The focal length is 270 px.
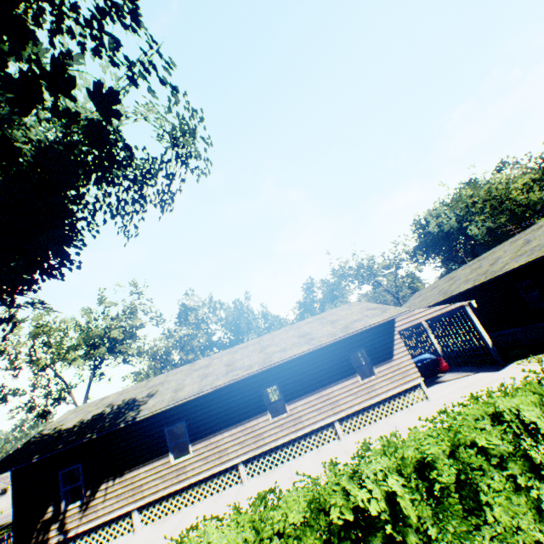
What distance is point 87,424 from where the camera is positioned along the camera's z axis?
13.8 m

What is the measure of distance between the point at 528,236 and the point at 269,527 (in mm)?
22878

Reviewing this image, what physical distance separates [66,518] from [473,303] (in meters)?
23.0

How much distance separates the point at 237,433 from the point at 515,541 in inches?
461

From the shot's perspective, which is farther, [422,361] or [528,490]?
[422,361]

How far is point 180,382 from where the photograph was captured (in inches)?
614

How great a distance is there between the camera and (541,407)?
446 centimetres

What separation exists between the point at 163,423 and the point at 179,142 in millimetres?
13088

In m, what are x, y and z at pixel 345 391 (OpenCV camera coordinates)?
(3.80, 6.17, 14.05)

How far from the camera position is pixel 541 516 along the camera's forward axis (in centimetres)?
392

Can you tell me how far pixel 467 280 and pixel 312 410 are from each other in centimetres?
1541

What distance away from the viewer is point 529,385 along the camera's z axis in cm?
483

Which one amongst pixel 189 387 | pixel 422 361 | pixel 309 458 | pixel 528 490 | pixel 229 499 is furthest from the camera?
pixel 422 361

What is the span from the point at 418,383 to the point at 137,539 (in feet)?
47.9

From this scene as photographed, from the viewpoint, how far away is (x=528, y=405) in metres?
4.44

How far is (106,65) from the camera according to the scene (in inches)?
328

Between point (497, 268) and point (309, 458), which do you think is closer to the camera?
point (309, 458)

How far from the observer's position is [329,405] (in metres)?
13.8

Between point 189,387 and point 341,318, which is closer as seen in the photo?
point 189,387

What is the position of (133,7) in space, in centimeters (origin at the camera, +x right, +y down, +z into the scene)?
(-303, -578, 593)

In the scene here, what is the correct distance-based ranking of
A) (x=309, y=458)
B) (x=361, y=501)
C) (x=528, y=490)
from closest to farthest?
(x=361, y=501)
(x=528, y=490)
(x=309, y=458)

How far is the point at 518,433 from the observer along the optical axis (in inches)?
171

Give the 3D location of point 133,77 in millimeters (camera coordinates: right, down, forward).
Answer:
(-2635, -3682, 5156)
